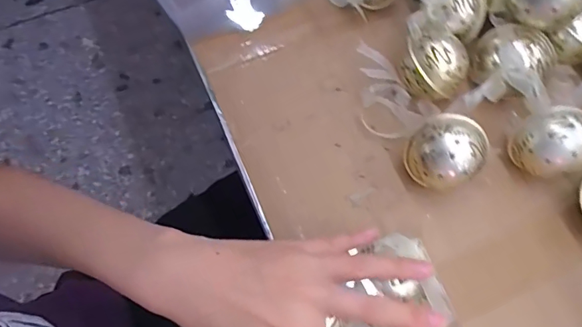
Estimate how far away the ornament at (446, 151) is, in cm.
34.6
